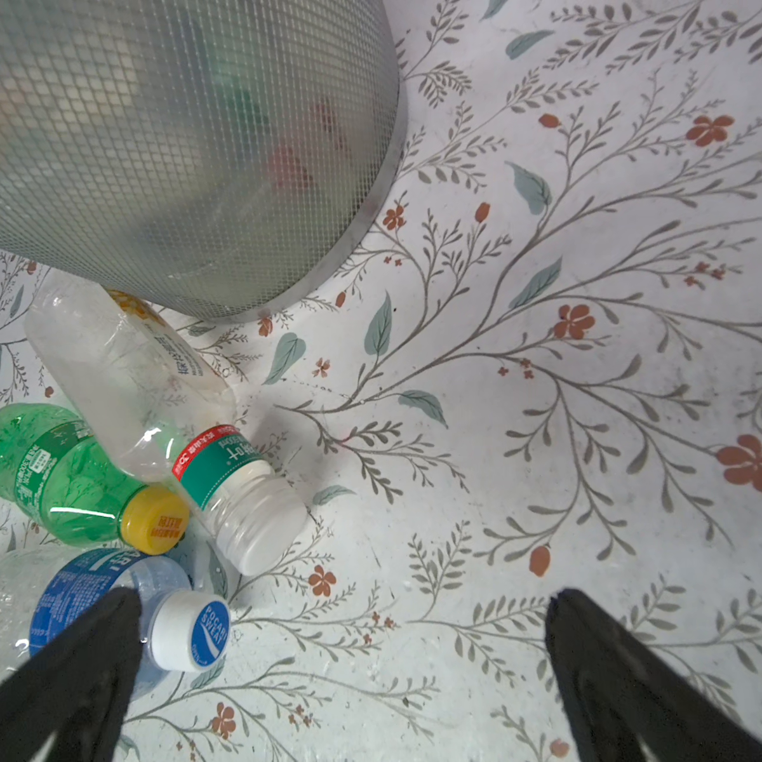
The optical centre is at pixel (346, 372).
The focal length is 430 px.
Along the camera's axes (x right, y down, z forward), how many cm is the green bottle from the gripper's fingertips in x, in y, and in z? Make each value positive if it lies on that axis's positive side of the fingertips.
(-17.0, -0.3, 14.3)
